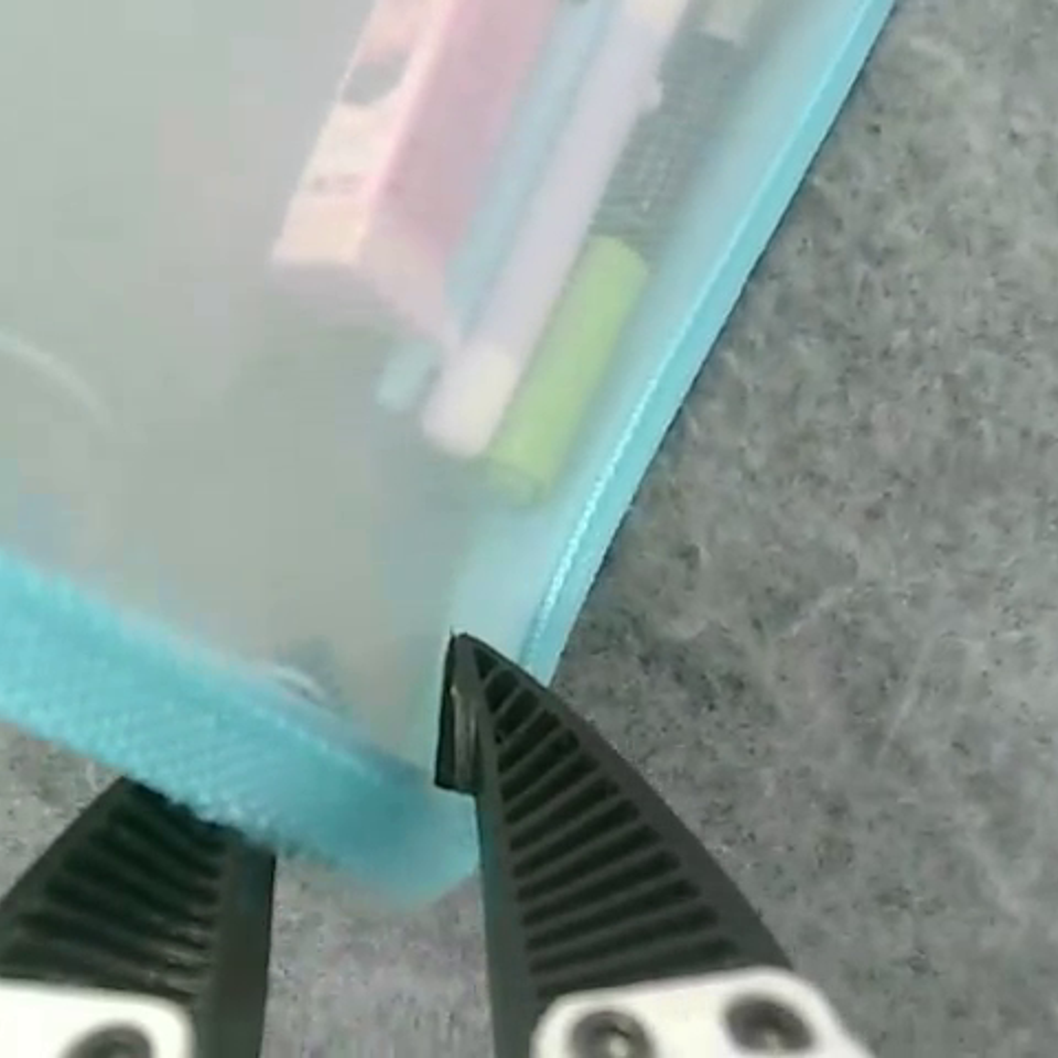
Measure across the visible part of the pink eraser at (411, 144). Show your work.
Actual size: about 2.5 cm
Endpoints: (328, 119), (486, 168)
Apparent size = sqrt((486 - 328)^2 + (168 - 119)^2) = 165 px
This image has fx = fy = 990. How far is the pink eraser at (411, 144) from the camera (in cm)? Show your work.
Distance from the camera = focal length * actual size / apparent size = 990 * 2.5 / 165 = 15.0 cm
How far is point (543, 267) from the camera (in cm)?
15.6
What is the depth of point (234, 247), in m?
0.147
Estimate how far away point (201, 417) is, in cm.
14.4
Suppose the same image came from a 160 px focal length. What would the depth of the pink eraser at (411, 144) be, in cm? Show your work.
Distance from the camera = focal length * actual size / apparent size = 160 * 2.5 / 165 = 2.4 cm
